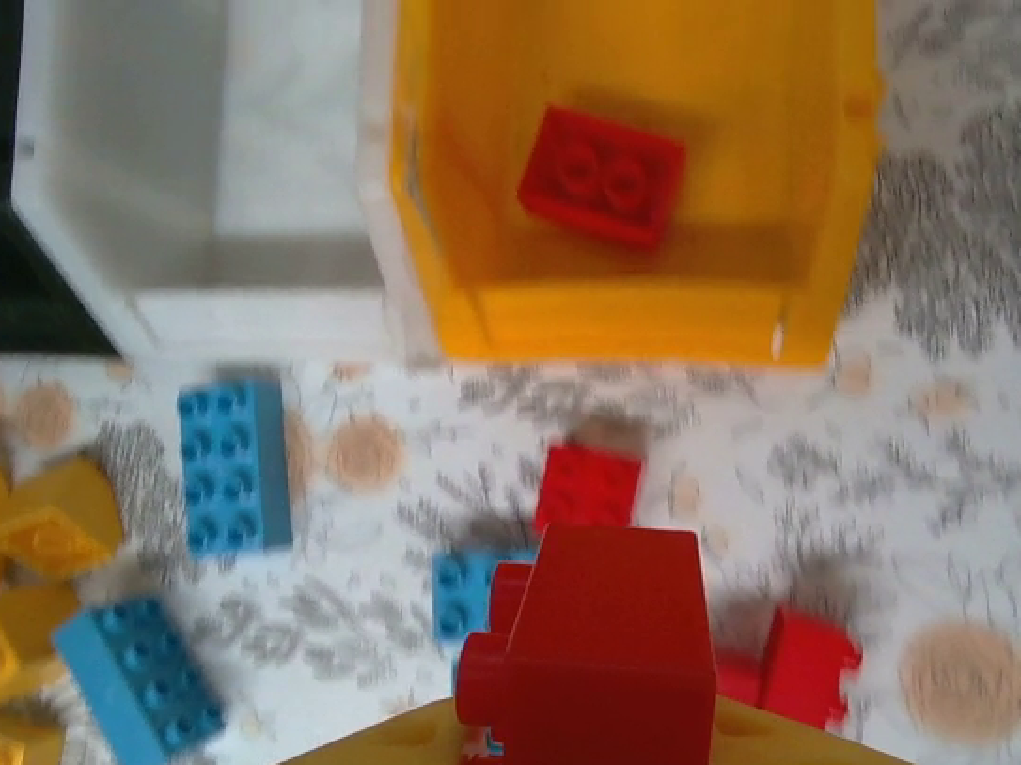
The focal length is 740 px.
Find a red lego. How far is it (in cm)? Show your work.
Location: (602, 179)
Endpoints: (531, 158), (674, 200)
Size in the image = sqrt((674 - 531)**2 + (200 - 158)**2) = 149 px
Real size ~ 4.9 cm
Distance from the camera = focal length * real size / size in the image = 740 * 4.9 / 149 = 24.3 cm
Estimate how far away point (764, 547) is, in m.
0.248
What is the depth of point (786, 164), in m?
0.247
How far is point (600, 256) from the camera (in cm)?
26.0
